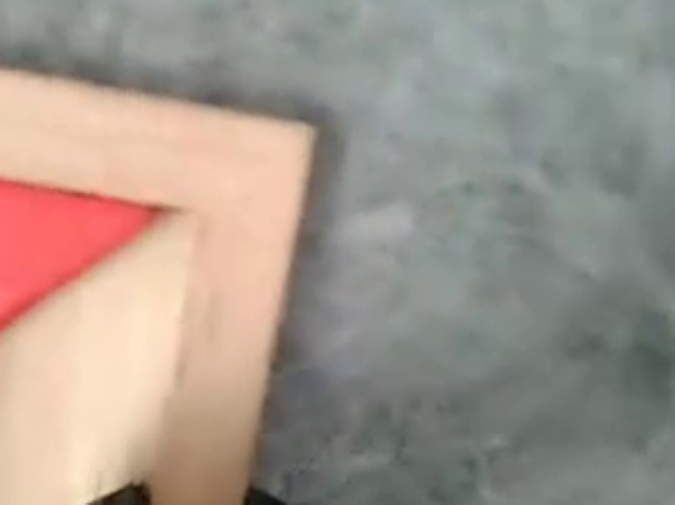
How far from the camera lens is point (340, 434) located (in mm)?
119

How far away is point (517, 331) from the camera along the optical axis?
4.69 inches

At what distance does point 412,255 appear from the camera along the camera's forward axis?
116 mm

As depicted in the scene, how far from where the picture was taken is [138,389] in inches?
4.41

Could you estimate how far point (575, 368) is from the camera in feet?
0.40

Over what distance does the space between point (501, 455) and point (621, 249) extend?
0.089 ft

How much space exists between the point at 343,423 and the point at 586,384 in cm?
2.8

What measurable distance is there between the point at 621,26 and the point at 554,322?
0.105 ft

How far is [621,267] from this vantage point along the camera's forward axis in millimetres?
119

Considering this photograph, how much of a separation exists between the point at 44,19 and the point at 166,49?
0.01 metres

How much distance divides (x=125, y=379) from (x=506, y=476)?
4.6 cm

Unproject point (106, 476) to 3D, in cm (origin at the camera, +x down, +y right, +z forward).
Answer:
(2.5, -2.6, 11.4)

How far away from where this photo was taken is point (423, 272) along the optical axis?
11.7 cm

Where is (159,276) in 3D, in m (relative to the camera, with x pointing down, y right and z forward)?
(0.003, -0.019, 0.110)

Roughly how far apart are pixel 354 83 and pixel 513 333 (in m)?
0.03

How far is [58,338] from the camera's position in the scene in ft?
0.36

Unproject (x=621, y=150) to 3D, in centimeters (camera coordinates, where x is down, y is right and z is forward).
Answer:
(-1.1, 3.0, 11.6)

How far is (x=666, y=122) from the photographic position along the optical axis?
0.381 ft
